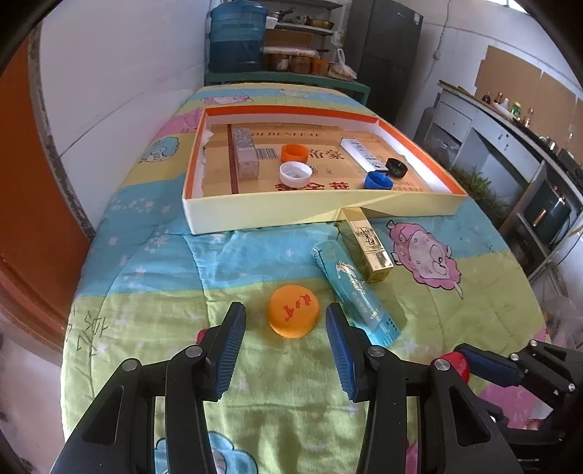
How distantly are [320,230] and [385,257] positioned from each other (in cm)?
5.4

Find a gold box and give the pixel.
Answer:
[368, 248]

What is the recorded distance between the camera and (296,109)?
301mm

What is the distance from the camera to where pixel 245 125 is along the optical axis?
11.65 inches

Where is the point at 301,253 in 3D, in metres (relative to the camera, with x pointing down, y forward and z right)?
(0.002, 0.158, 0.010)

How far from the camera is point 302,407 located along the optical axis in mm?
96

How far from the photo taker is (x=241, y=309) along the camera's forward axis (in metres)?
0.113

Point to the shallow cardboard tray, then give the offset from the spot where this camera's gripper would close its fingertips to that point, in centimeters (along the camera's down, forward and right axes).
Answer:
(262, 216), offset (-5.9, 2.9, -1.7)

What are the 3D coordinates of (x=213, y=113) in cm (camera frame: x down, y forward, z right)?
(-20.1, 27.5, -10.9)

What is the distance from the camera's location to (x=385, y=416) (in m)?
0.047

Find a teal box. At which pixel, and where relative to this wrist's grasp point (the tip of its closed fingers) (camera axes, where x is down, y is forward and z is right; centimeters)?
[353,289], offset (-1.0, 0.4, 4.2)

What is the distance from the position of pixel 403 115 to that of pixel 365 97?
1.391 meters

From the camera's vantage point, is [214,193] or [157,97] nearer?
[214,193]

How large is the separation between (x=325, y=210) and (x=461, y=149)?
1427 mm

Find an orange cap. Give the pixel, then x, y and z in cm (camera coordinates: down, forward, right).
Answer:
[293, 310], at (3.3, 12.1, 0.3)

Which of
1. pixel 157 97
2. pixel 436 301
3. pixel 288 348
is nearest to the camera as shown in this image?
pixel 288 348

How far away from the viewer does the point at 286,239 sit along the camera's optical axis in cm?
16.3

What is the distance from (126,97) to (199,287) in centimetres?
26.0

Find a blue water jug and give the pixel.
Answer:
(236, 37)

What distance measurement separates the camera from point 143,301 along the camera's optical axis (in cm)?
11.9

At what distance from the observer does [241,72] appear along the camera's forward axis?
0.762 meters

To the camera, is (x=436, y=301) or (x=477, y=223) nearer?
(x=436, y=301)
